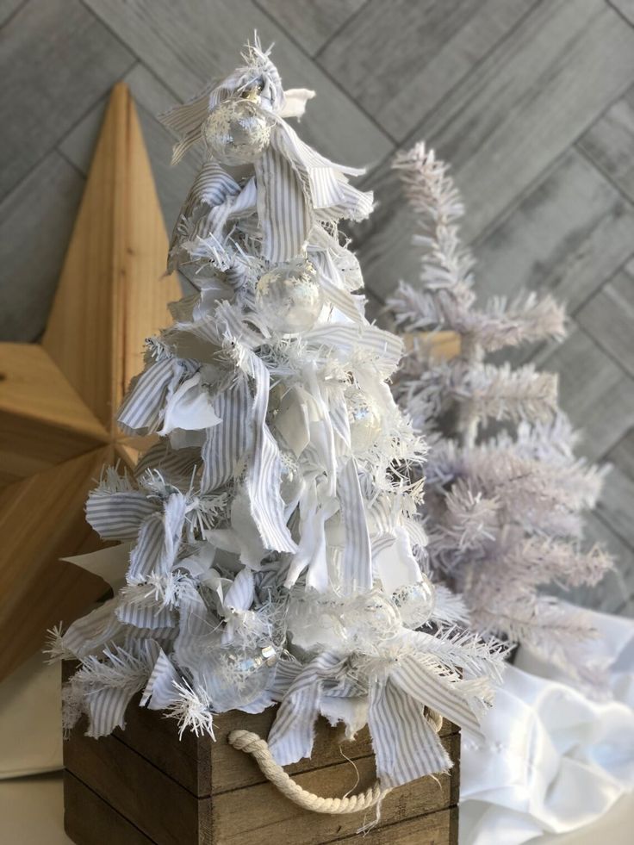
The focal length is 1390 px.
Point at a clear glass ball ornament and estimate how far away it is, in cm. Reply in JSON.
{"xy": [235, 675], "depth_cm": 82.5}
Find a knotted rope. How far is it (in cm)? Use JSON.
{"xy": [300, 792], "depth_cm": 84.4}
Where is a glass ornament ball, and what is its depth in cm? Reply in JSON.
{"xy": [289, 298], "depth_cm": 83.7}
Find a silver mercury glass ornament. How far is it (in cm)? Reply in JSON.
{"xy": [238, 130], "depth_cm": 84.7}
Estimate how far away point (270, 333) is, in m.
0.858
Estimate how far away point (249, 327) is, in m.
0.856
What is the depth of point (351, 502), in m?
0.854
